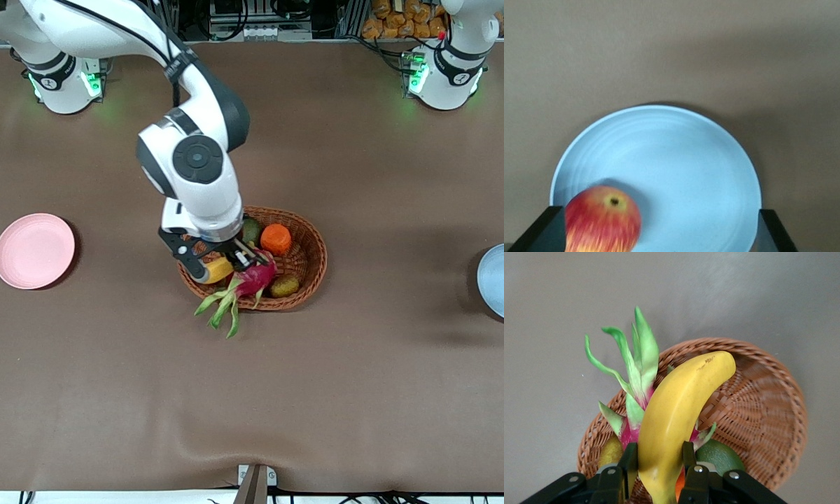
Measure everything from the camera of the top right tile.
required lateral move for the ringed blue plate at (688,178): right
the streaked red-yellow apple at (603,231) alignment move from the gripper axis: 5 centimetres left, then 4 centimetres down
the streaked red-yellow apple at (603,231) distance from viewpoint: 25 centimetres
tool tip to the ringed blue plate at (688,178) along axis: 16 centimetres
